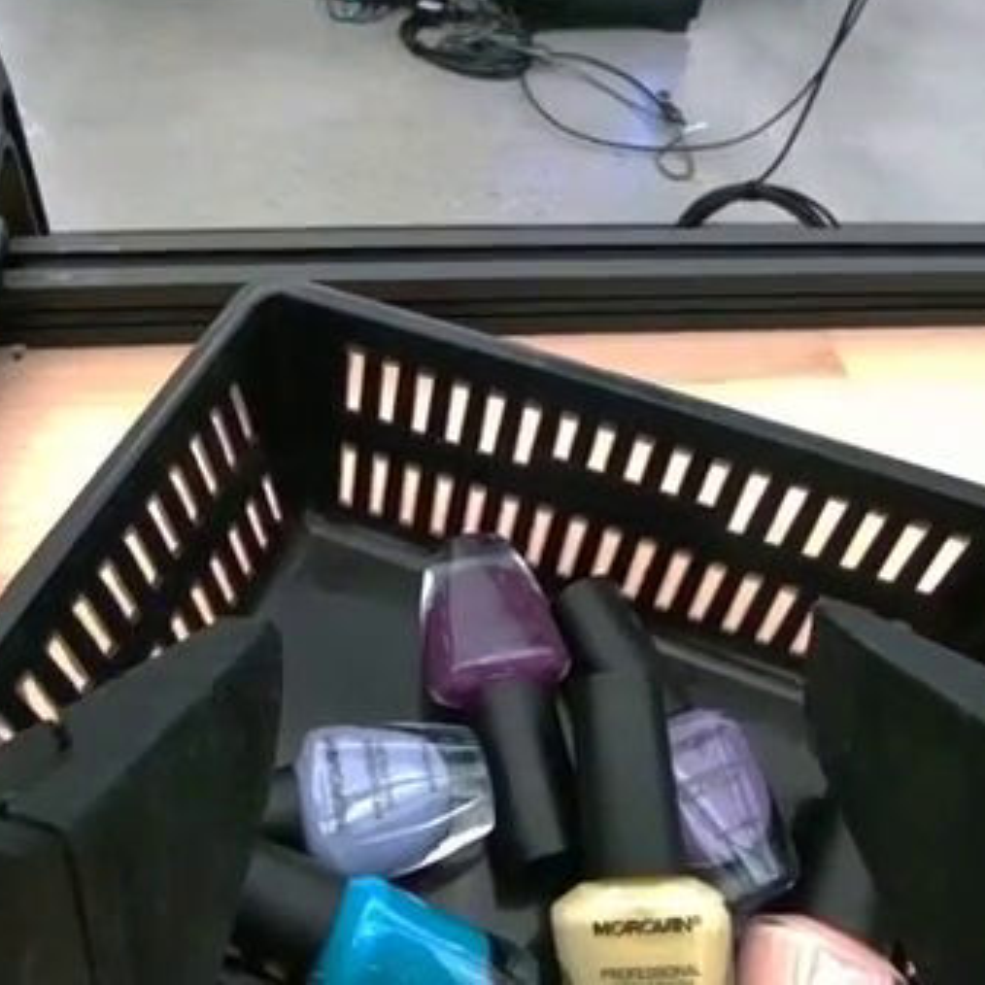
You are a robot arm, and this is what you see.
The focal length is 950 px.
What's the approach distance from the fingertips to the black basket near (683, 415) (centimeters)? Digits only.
5.8
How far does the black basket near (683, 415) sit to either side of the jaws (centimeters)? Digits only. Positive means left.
-2.9
